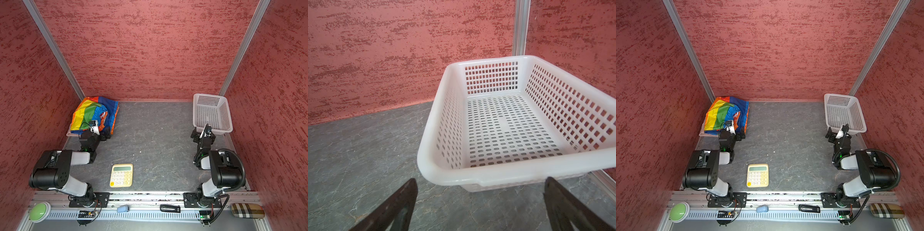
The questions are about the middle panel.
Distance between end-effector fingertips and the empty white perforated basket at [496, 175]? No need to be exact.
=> ~2 centimeters.
